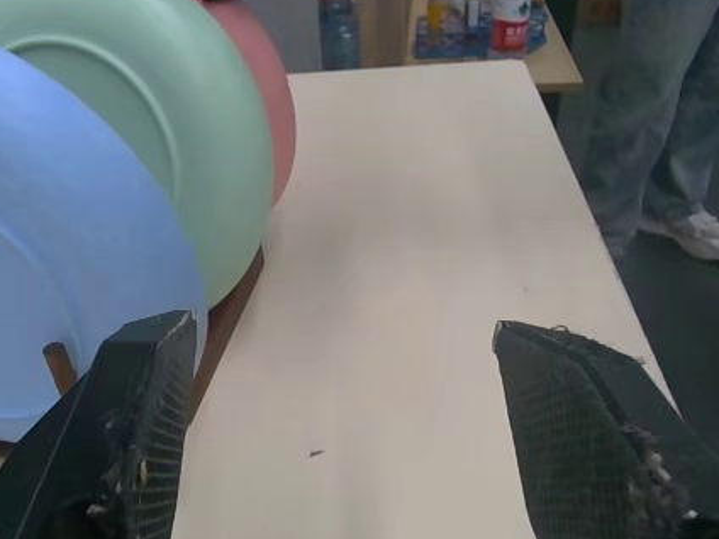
What's the distance from my viewpoint to the point at x=175, y=416?
~8.1 centimeters.

Can you tell me whether the point at x=50, y=424 or the point at x=409, y=307 is closer to the camera?
The point at x=50, y=424.

closer to camera: the point at x=234, y=475 or the point at x=143, y=278?
The point at x=143, y=278.

I need to know which of the point at x=280, y=395 and the point at x=407, y=166 is farther from the camera.
The point at x=407, y=166.

Estimate, in the real 3D scene, the distance from the point at x=143, y=278 to the point at x=409, y=307.
~19.6 centimeters.

